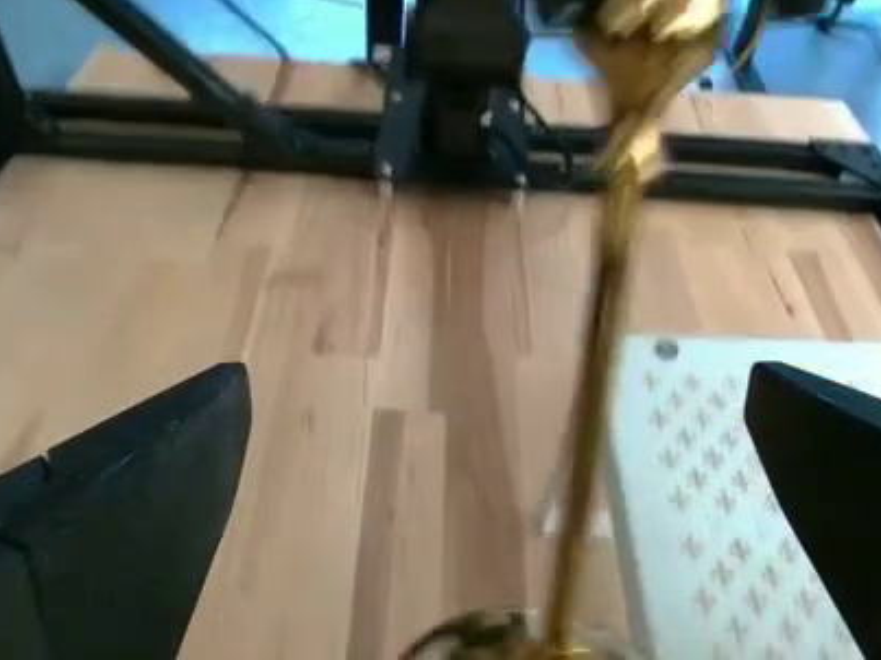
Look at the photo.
[request] how much do we translate the arm in the plane normal to the approach direction to target the slim stem seen at column 611, row 331
[reply] Right: 14 mm, up: 10 mm.
